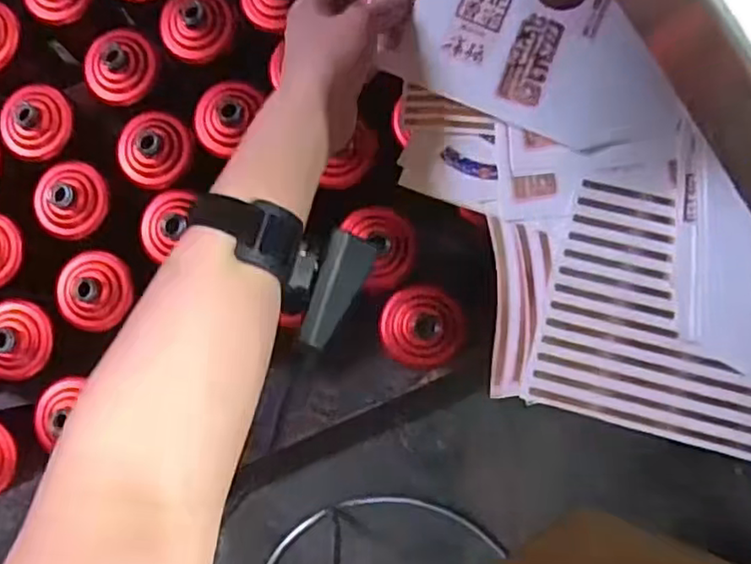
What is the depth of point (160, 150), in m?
0.65
